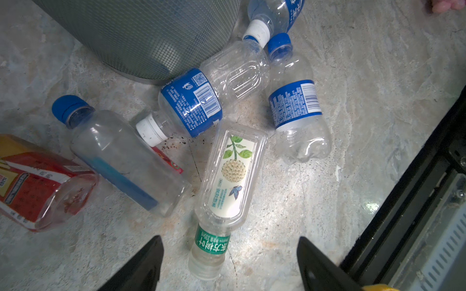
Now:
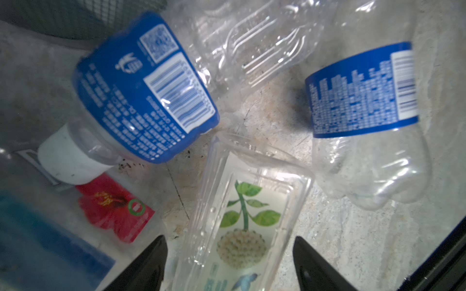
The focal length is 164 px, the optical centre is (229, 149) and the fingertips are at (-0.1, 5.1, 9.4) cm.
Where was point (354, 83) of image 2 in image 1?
[286, 97]
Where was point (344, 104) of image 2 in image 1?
[284, 107]
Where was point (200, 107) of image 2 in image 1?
[214, 105]
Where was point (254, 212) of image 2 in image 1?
[239, 150]
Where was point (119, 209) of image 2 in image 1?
[167, 162]
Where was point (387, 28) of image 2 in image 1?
[299, 74]
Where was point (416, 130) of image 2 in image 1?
[318, 118]
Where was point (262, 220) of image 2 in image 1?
[243, 154]
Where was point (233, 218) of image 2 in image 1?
[229, 153]
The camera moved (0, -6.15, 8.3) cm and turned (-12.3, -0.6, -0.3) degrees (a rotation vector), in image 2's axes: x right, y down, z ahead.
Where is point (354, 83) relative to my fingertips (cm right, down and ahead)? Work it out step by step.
Match in image 1: (286, 97)
Lens distortion: small
Corrected for the turn = (286, 97) rotated by (12.3, 0.6, 0.3) degrees = (294, 55)
Parallax in x = 294 - 354 = -60 px
Pixels from centre = 294 - 229 = 65 px
Depth = (focal length * move right - pixels from centre * move ahead) / parallax = (164 * 0 - 65 * 8.3) / (-60) = (0 - 539.5) / (-60) = -539.5 / (-60) = 9.0 cm
Right of the camera: about 6.9 cm
Down from the camera: about -3.4 cm
Offset = (right, down, depth) - fingertips = (6.9, -3.4, 9.0) - (-0.1, 5.1, 9.4) = (7.0, -8.5, -0.4) cm
Is that point where the fingertips would close? no
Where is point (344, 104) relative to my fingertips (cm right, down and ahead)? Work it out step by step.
Match in image 1: (284, 107)
Lens distortion: small
Corrected for the turn = (284, 107) rotated by (12.3, 0.6, 0.3) degrees = (291, 67)
Parallax in x = 291 - 344 = -53 px
Pixels from centre = 291 - 229 = 62 px
Depth = (focal length * move right - pixels from centre * move ahead) / parallax = (164 * 0 - 62 * 8.3) / (-53) = (0 - 514.6) / (-53) = -514.6 / (-53) = 9.7 cm
Right of the camera: about 6.8 cm
Down from the camera: about -2.5 cm
Offset = (right, down, depth) - fingertips = (6.8, -2.5, 9.7) - (-0.1, 5.1, 9.4) = (6.9, -7.6, 0.3) cm
Is that point where the fingertips would close? no
